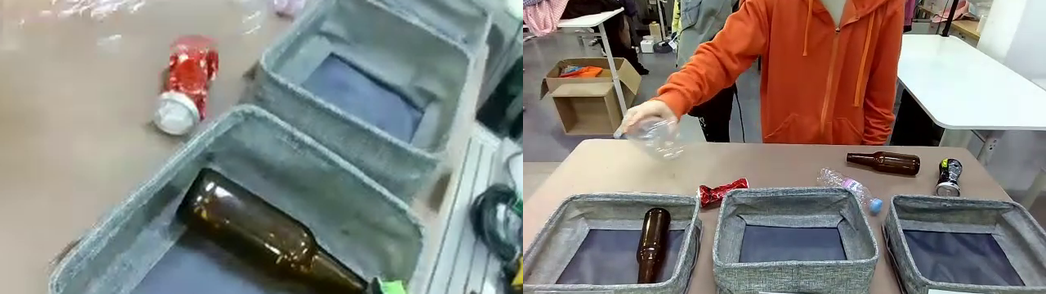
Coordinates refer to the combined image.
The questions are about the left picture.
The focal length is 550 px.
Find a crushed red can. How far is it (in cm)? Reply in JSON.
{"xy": [185, 76], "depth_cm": 56.8}
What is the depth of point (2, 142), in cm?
49.8
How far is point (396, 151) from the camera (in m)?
0.51
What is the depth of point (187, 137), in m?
0.58
